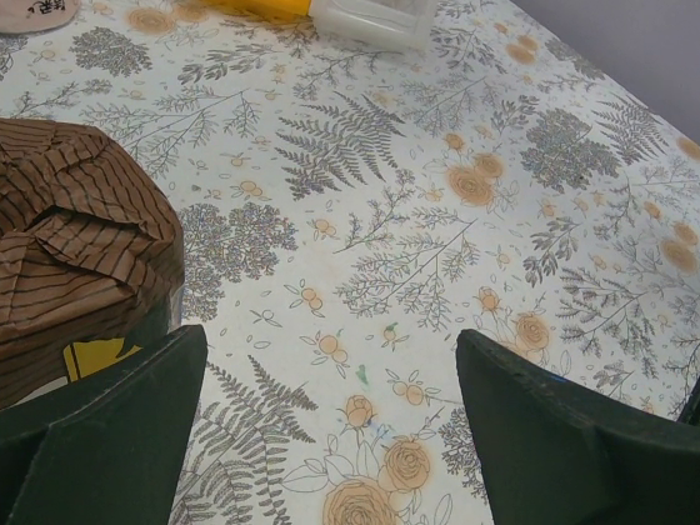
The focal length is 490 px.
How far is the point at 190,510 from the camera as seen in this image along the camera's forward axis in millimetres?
225

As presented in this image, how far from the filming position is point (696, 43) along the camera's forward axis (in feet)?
2.020

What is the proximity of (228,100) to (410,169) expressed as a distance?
0.161 meters

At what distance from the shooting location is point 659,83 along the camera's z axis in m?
0.656

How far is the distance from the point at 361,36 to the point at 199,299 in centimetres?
33.3

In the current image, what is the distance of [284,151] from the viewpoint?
1.266 ft

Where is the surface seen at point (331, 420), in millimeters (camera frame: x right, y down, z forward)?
(-10, 89, 273)

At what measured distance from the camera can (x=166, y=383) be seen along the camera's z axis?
4.51 inches

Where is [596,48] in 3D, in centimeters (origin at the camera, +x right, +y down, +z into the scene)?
(33.7, -29.3, 68.5)

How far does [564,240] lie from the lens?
17.00 inches

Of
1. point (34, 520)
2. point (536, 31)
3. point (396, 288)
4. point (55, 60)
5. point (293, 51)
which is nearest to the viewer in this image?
point (34, 520)

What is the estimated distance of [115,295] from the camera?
0.452 feet

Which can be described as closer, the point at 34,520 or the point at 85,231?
the point at 34,520

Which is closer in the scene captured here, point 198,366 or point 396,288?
point 198,366

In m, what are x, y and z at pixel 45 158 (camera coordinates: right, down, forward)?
(-0.104, -0.036, 0.164)

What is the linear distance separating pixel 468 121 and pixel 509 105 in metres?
0.077

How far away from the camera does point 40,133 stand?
6.95 inches

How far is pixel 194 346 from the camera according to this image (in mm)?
138

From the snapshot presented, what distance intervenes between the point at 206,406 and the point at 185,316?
55 mm

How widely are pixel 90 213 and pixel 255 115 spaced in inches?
10.56

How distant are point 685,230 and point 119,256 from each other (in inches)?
21.43

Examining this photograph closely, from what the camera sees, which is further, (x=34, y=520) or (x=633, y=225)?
(x=633, y=225)

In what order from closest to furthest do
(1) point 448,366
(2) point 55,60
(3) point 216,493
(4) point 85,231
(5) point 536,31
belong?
(4) point 85,231 < (3) point 216,493 < (1) point 448,366 < (2) point 55,60 < (5) point 536,31
